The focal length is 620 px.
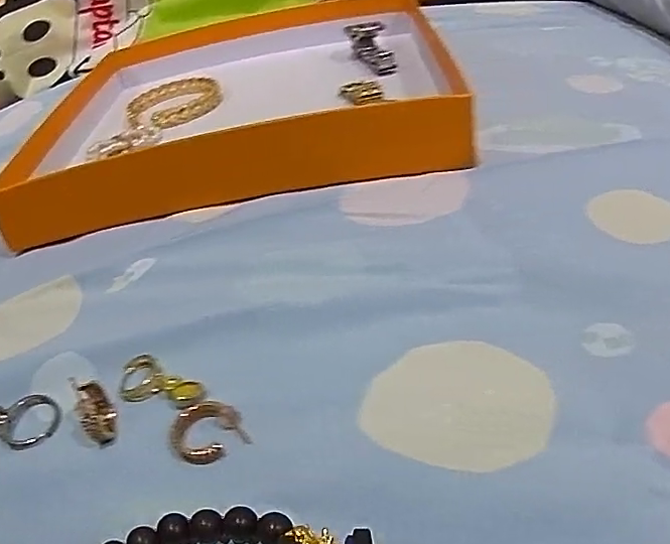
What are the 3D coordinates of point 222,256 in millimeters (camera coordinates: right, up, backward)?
(-40, 6, -220)

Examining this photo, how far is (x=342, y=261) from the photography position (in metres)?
0.21

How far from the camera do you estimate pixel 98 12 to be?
0.51 meters

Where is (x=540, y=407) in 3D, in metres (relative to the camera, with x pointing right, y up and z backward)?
(0.051, -0.032, -0.145)

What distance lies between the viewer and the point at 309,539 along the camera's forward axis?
0.12 metres

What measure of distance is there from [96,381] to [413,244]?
4.37 inches

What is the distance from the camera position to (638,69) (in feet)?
1.03

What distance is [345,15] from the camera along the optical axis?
0.40 metres

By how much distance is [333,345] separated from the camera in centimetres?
17.5

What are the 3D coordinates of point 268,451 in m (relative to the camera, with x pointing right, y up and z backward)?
(-0.017, -0.044, -0.149)

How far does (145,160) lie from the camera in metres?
0.24

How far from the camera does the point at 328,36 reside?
0.40 metres

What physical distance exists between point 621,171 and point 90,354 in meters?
0.20

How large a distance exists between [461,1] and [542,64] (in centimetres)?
20.7

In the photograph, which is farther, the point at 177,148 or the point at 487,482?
the point at 177,148

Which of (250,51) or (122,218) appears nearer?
(122,218)

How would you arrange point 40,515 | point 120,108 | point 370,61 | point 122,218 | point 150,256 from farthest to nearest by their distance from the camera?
point 120,108, point 370,61, point 122,218, point 150,256, point 40,515

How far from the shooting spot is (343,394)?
160 mm

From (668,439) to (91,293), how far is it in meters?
0.20

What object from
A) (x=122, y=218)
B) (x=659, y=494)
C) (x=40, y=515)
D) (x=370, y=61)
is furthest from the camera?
(x=370, y=61)

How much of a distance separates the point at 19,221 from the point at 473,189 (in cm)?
18.9

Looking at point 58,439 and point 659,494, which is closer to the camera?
point 659,494

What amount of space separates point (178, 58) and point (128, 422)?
1.033 feet
